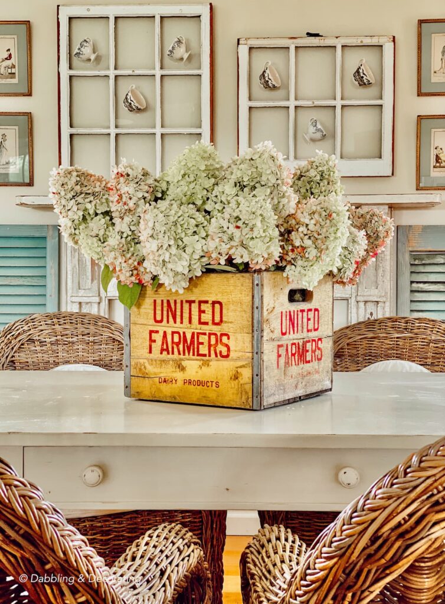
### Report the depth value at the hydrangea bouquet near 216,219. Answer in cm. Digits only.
194.0

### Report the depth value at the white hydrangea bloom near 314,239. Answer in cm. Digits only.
198.5

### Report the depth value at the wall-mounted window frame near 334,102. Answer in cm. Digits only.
396.6

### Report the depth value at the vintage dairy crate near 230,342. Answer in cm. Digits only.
202.5

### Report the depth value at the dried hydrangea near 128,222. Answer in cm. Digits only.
199.9

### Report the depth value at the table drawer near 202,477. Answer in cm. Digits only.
182.4

